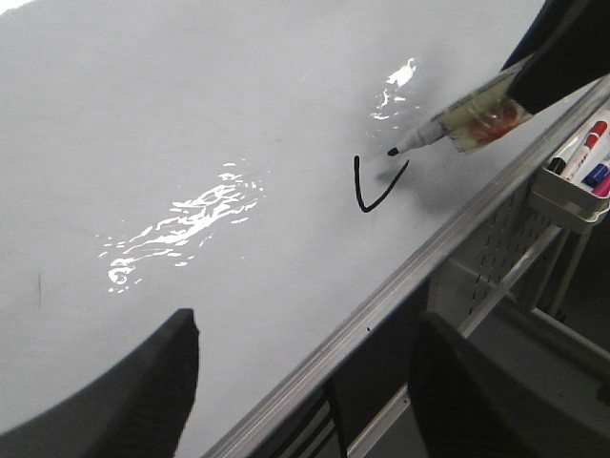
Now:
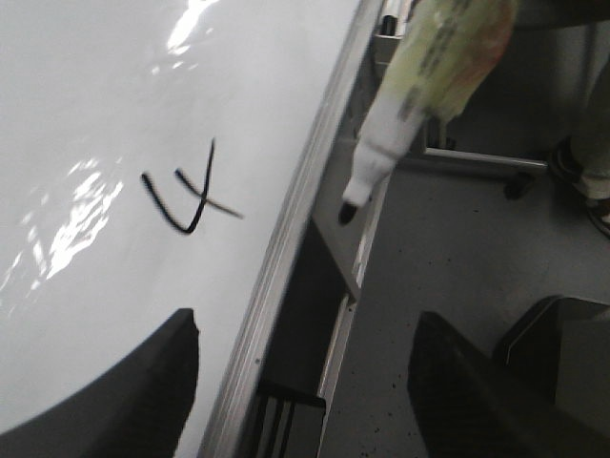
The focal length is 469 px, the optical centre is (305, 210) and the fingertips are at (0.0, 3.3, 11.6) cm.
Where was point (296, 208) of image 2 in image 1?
[443, 242]
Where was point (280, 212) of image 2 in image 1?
[430, 238]
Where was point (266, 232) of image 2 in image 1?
[414, 245]
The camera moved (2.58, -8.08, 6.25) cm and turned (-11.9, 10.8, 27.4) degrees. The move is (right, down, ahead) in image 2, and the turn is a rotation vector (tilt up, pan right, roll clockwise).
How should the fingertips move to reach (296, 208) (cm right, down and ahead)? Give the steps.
Same point in image 1: (443, 242)
Lens distortion: small
With the camera's turn undone = (443, 242) rotated by (11.9, -10.8, -27.4) degrees = (332, 102)
Shift in y = 102 − 208 = -106 px
Pixels from centre = 102 − 210 = -108 px
Depth = (focal length × move down − pixels from centre × move ahead) ÷ shift = (469 × (-8.08) − (-108) × 6.25) ÷ (-106) = (-3789.52 − (-675)) ÷ (-106) = -3114.52 ÷ (-106) = 29.4 cm
Right of the camera = (x − centre x) × depth ÷ focal length = (296 − 305) × 29.4 ÷ 469 = -0.6 cm
Down from the camera = (y − centre y) × depth ÷ focal length = (208 − 210) × 29.4 ÷ 469 = -0.1 cm
From the fingertips = (right, down, depth) − fingertips = (-0.6, -0.1, 29.4) − (0.0, 3.3, 11.6) = (-0.6, -3.4, 17.8) cm
Would the fingertips close on that exact spot? no
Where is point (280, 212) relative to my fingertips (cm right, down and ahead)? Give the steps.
Same point in image 1: (430, 238)
Lens distortion: small
With the camera's turn undone = (430, 238) rotated by (11.9, -10.8, -27.4) degrees = (319, 104)
Shift in y = 104 − 212 = -108 px
Pixels from centre = 104 − 210 = -106 px
Depth = (focal length × move down − pixels from centre × move ahead) ÷ shift = (469 × (-8.08) − (-106) × 6.25) ÷ (-108) = (-3789.52 − (-662.5)) ÷ (-108) = -3127.02 ÷ (-108) = 29.0 cm
Right of the camera = (x − centre x) × depth ÷ focal length = (280 − 305) × 29.0 ÷ 469 = -1.5 cm
Down from the camera = (y − centre y) × depth ÷ focal length = (212 − 210) × 29.0 ÷ 469 = 0.1 cm
From the fingertips = (right, down, depth) − fingertips = (-1.5, 0.1, 29.0) − (0.0, 3.3, 11.6) = (-1.5, -3.2, 17.4) cm
Would the fingertips close on that exact spot? no
